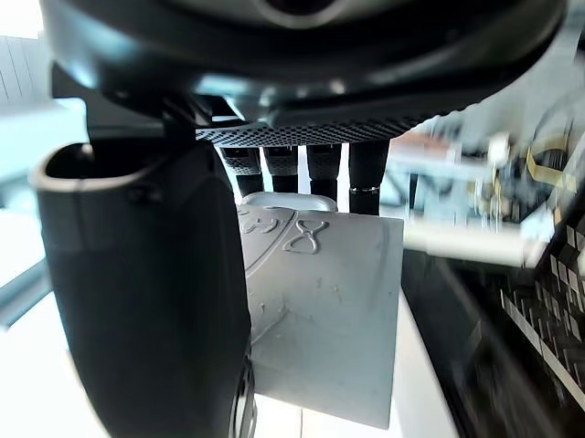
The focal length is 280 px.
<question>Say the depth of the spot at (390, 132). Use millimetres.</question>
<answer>78</answer>
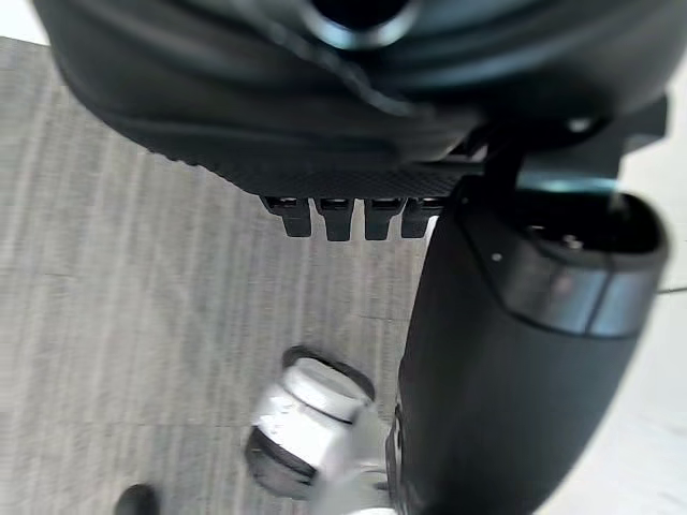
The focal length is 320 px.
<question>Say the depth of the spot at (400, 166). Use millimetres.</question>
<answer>65</answer>
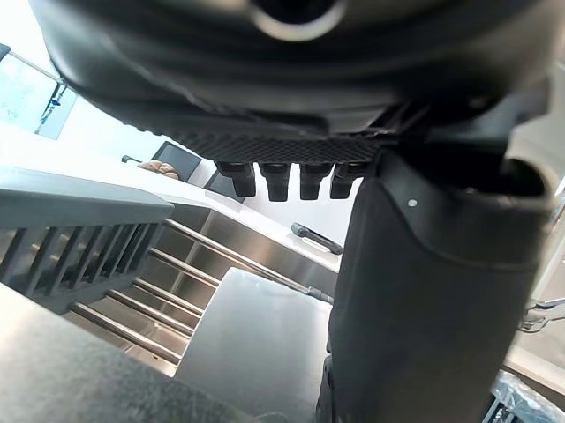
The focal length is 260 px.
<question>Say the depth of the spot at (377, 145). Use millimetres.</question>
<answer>63</answer>
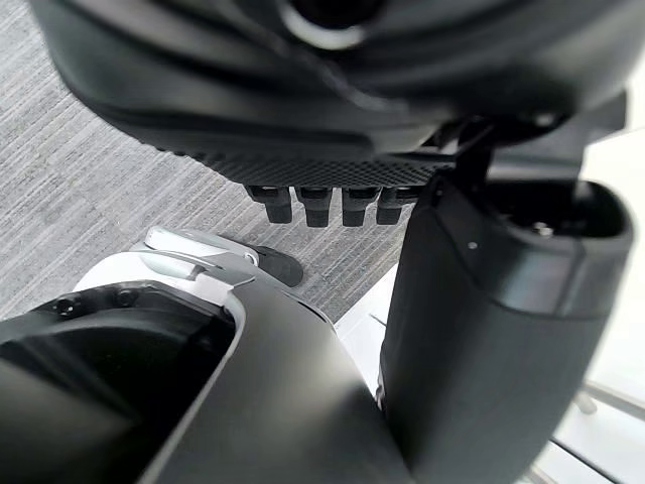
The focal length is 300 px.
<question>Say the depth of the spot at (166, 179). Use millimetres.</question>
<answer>568</answer>
